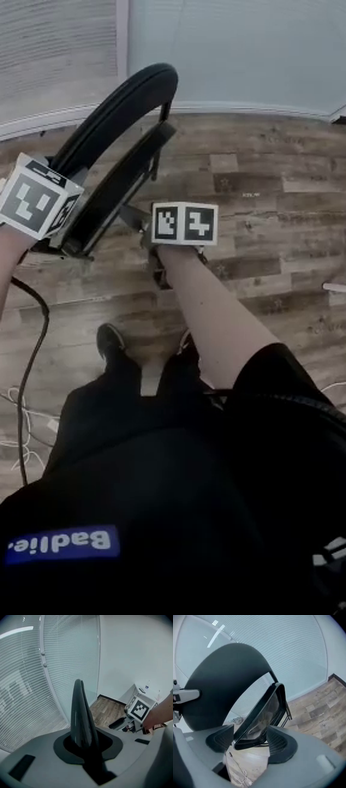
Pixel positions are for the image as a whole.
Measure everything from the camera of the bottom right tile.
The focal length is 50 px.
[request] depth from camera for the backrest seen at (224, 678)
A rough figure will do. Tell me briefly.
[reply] Seen from the camera, the backrest seen at (224, 678) lies at a depth of 0.13 m.
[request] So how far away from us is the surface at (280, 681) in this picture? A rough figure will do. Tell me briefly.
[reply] The surface at (280, 681) has a depth from the camera of 0.67 m.
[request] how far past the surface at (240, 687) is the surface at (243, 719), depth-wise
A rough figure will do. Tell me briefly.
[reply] Relative to the surface at (240, 687), the surface at (243, 719) is further back by 1.12 m.
